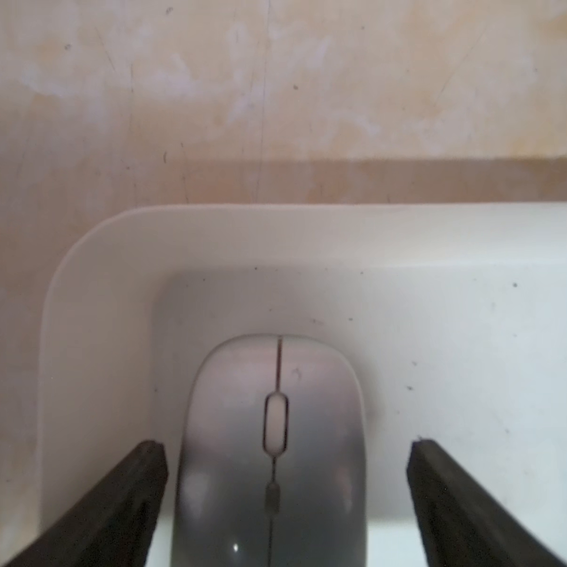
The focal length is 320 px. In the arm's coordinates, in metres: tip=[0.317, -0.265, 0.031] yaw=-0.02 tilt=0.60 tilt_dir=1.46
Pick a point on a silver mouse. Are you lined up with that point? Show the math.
Silver mouse: pixel (268, 374)
Where the gripper would land, going straight down: (282, 459)
Gap right in the picture ≈ -0.004 m
Gap up in the picture ≈ 0.024 m
Picture right, in the arm's axes = (cos(yaw), sin(yaw)) = (cos(-0.02), sin(-0.02)) = (1.000, -0.020)
Picture up, in the arm's axes = (-sin(yaw), cos(yaw)) = (0.020, 1.000)
Move = gap right · picture right + gap up · picture up = -0.004 · (1.000, -0.020) + 0.024 · (0.020, 1.000) = (-0.004, 0.024) m
Target = tip + move = (0.317, -0.265) + (-0.004, 0.024) = (0.313, -0.241) m
Distance to move = √((-0.004)² + 0.024²) = 0.024 m
Lined up (within 0.02 m)? 0.024 ≥ 0.02, so no
